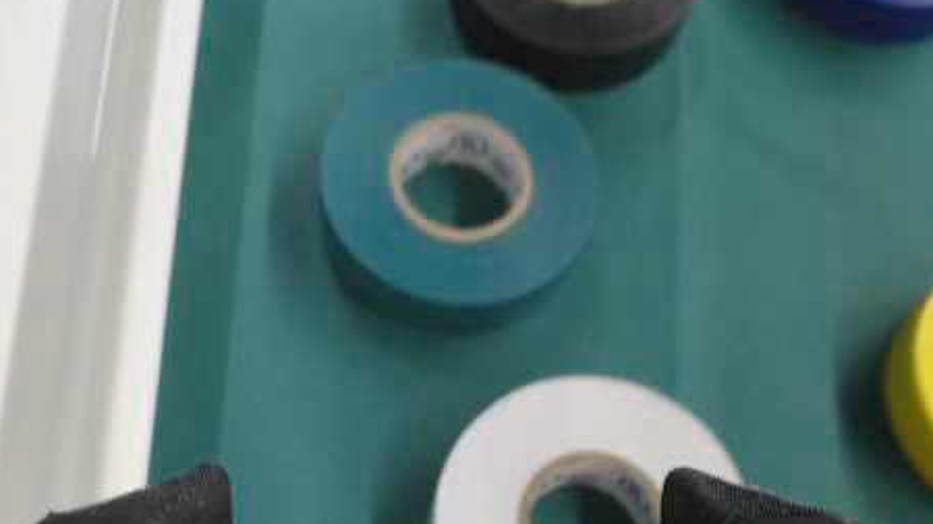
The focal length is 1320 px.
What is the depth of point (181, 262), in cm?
33.7
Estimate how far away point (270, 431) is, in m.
0.324
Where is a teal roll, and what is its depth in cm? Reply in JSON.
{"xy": [448, 110], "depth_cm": 34.6}
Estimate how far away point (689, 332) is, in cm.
34.7
